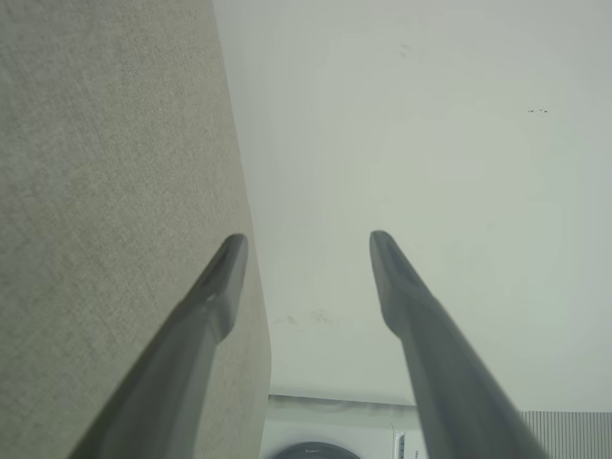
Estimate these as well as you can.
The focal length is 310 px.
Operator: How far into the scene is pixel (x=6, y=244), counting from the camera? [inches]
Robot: Somewhere near 4.9 in.
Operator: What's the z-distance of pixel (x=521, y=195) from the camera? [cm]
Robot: It's roughly 64.6 cm from the lens.
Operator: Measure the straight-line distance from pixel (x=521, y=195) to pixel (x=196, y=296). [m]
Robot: Around 0.758 m.
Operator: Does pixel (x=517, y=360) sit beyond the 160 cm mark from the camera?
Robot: No
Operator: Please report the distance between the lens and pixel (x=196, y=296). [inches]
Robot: I'd estimate 3.2 in.
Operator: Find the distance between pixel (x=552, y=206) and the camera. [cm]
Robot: It's roughly 65.5 cm from the lens.
